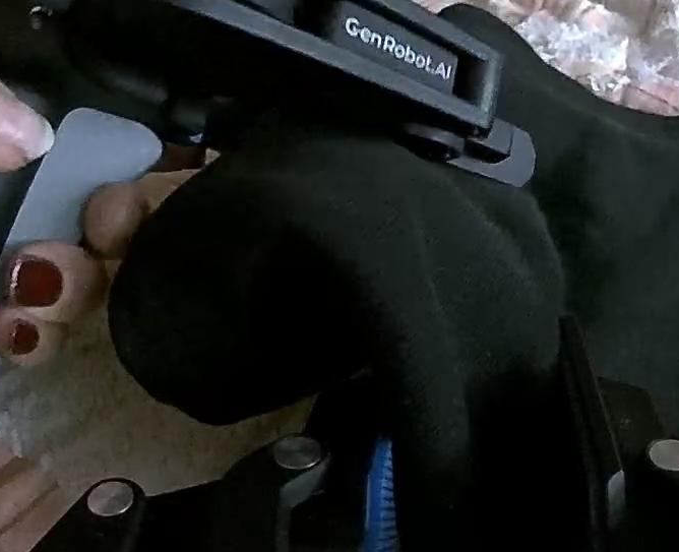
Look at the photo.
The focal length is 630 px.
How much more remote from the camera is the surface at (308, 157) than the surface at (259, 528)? The surface at (308, 157) is 34 millimeters farther back.
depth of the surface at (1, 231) Close to 113 millimeters.
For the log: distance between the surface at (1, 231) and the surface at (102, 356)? It comes to 86 millimeters.
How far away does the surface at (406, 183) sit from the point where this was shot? I'd say 107 millimeters.
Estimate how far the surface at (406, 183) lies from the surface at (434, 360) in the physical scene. Around 32 millimeters.
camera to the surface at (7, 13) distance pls About 86 millimeters.
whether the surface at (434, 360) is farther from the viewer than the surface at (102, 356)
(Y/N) N.
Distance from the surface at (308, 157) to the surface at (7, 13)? It comes to 58 millimeters.
